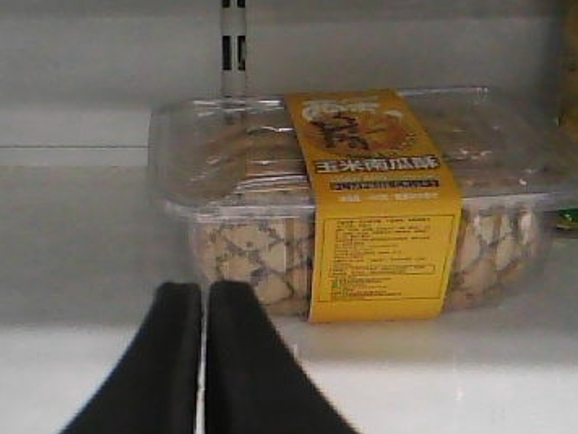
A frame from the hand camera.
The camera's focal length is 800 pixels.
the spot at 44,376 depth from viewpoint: 16.6 inches
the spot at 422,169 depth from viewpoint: 16.5 inches
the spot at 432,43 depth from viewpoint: 22.4 inches
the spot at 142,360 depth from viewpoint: 3.6 inches
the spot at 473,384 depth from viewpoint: 16.4 inches
